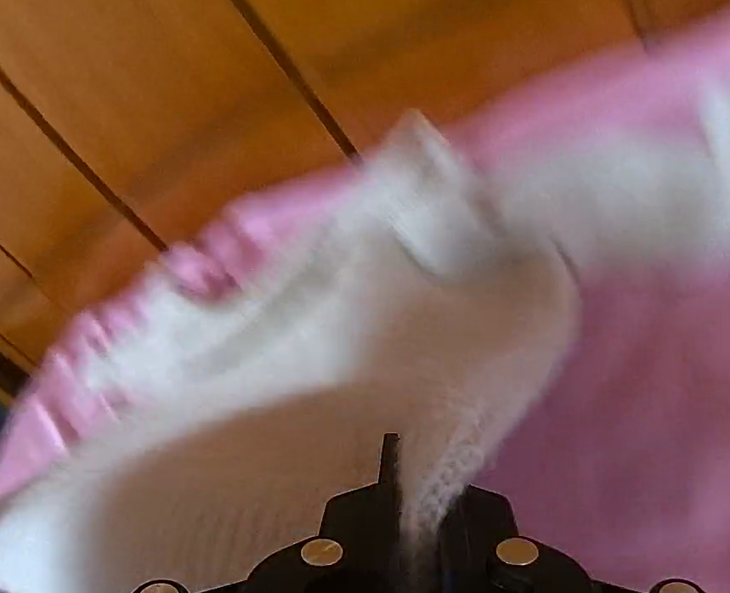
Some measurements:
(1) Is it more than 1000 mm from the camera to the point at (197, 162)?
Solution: no
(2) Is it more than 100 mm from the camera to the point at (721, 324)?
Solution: yes
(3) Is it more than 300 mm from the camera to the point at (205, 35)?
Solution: yes
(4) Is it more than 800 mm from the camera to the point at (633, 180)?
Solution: no
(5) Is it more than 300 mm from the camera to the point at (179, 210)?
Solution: yes
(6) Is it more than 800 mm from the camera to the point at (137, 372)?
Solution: no
